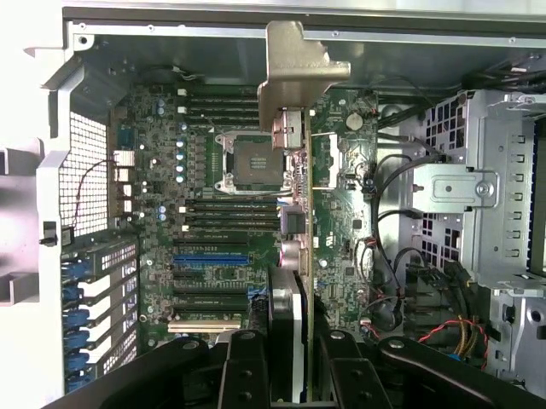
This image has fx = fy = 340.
Grasp planning: width of the metal bracket at (446, 187)?
A: 9 inches
B: 3 inches
C: 2 inches
D: 5 inches
Answer:
C: 2 inches
Depth reading at the metal bracket at (446, 187)?
A: 44 inches
B: 80 inches
C: 24 inches
D: 13 inches
Answer:
D: 13 inches
From this vantage point, how far off is the motherboard at (213, 191)?
A: 5 inches
B: 27 inches
C: 9 inches
D: 16 inches
Answer:
D: 16 inches
How long is the metal bracket at (446, 187) please?
A: 1 inch
B: 3 inches
C: 2 inches
Answer:
B: 3 inches
